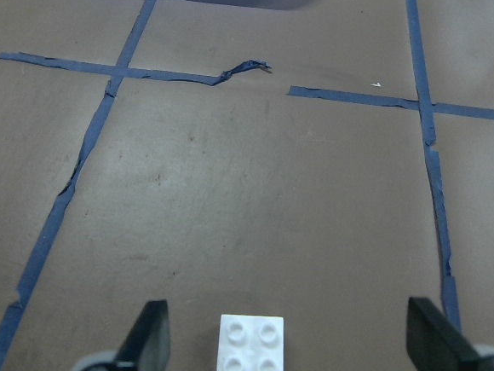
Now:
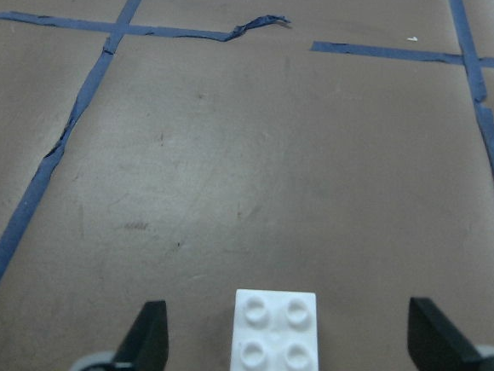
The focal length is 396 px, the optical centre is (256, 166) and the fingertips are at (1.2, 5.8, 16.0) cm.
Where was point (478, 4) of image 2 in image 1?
[436, 50]
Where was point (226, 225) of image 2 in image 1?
[214, 256]
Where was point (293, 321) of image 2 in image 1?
[265, 341]
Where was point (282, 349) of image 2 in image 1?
[256, 362]
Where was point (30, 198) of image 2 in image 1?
[47, 232]
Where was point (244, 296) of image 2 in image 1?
[227, 320]
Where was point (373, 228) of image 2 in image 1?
[333, 259]
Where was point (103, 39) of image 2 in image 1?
[105, 82]
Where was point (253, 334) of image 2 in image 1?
[234, 351]
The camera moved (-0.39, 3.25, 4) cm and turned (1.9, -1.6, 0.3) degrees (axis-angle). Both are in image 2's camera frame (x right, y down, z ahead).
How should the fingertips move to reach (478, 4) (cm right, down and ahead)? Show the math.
Same point in image 1: (436, 50)
Lens distortion: small
With the camera's turn undone = (436, 50) rotated by (-1.9, 1.6, -0.3) degrees = (447, 62)
Disparity in y = 62 - 4 = 58 px
Pixels from centre = 62 - 166 = -104 px
Depth = (focal length * move down - pixels from centre * move ahead) / disparity = (396 * 3.25 - (-104) * 4) / 58 = (1287 - (-416)) / 58 = 1703 / 58 = 29.4 cm
Right of the camera = (x - centre x) * depth / focal length = (478 - 256) * 29.4 / 396 = 16.5 cm
Down from the camera = (y - centre y) * depth / focal length = (4 - 166) * 29.4 / 396 = -12.0 cm
Offset = (right, down, depth) - fingertips = (16.5, -12.0, 29.4) - (1.2, 5.8, 16.0) = (15.3, -17.8, 13.4) cm
Between the fingers? no
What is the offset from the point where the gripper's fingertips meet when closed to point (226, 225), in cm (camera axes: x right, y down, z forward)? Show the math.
Same point in image 1: (214, 256)
Lens distortion: small
With the camera's turn undone = (214, 256) rotated by (-1.9, 1.6, -0.3) degrees = (225, 270)
Disparity in y = 270 - 225 = 45 px
Pixels from centre = 270 - 166 = 104 px
Depth = (focal length * move down - pixels from centre * move ahead) / disparity = (396 * 3.25 - 104 * 4) / 45 = (1287 - 416) / 45 = 871 / 45 = 19.4 cm
Right of the camera = (x - centre x) * depth / focal length = (226 - 256) * 19.4 / 396 = -1.5 cm
Down from the camera = (y - centre y) * depth / focal length = (225 - 166) * 19.4 / 396 = 2.9 cm
Offset = (right, down, depth) - fingertips = (-1.5, 2.9, 19.4) - (1.2, 5.8, 16.0) = (-2.7, -2.9, 3.4) cm
Between the fingers? no
